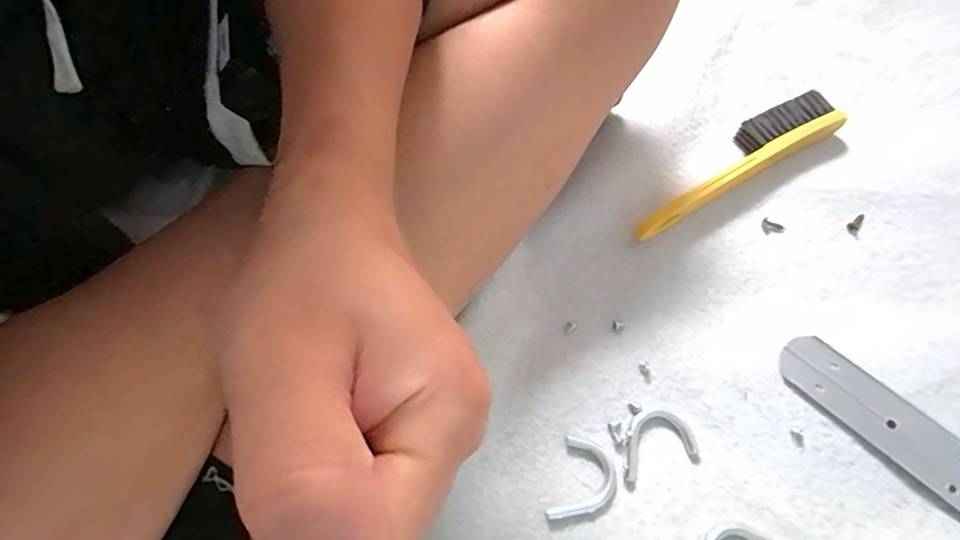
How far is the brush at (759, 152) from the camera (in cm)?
32.8
